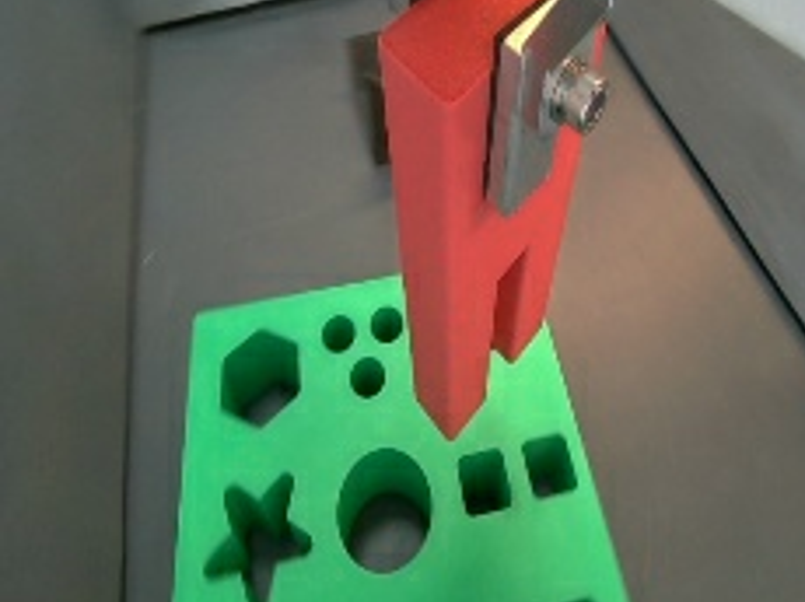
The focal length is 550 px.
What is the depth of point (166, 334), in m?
0.413
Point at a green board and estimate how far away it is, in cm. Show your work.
Pixel: (306, 428)
Endpoints: (183, 484), (589, 484)
Size in the image = 589 - 183 = 406 px
True size ~ 23.0 cm
Distance = focal length * true size / size in the image = 550 * 23.0 / 406 = 31.2 cm
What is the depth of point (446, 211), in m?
0.131
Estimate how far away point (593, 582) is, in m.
0.286
